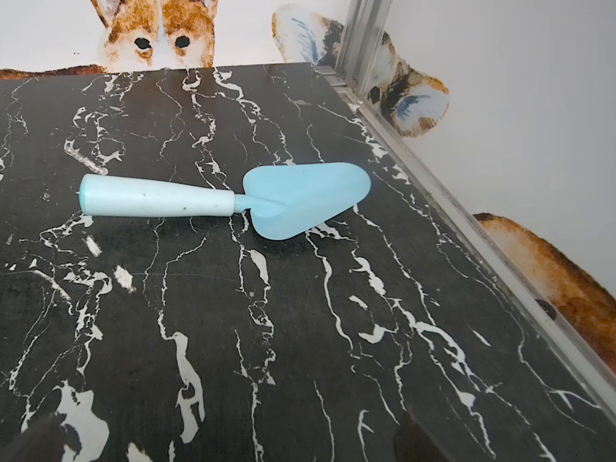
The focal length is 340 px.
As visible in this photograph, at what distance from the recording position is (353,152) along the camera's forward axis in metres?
0.327

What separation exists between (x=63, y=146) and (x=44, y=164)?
25mm

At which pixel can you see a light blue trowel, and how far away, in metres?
(222,201), 0.230 metres

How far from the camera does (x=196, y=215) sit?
225 millimetres

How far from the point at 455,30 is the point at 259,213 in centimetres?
27.4

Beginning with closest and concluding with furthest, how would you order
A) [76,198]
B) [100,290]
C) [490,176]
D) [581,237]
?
[100,290]
[76,198]
[581,237]
[490,176]

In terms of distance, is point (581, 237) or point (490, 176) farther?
point (490, 176)

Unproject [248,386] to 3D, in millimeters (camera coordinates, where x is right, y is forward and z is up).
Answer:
(-31, 171, -75)

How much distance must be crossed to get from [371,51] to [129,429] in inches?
18.40

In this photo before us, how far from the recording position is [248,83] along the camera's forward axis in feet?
1.248

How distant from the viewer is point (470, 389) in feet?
0.659

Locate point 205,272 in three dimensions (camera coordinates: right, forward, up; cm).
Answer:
(-6.7, 20.8, -2.5)

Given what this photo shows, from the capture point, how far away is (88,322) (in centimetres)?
16.7

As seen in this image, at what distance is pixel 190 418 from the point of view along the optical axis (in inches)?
6.03

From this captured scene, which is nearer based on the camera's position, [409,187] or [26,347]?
[26,347]

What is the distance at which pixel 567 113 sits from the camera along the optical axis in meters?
0.300

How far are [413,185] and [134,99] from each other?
0.278m

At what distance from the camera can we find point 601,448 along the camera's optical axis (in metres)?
0.199
